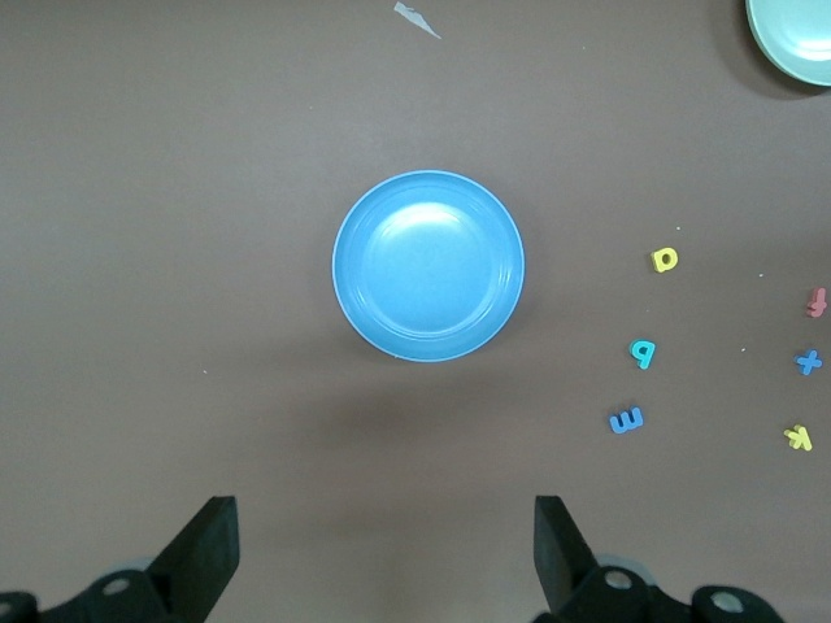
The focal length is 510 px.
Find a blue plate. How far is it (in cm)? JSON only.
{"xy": [429, 266], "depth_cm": 53.6}
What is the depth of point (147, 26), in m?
0.487
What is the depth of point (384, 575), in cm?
60.1
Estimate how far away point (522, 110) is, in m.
0.520
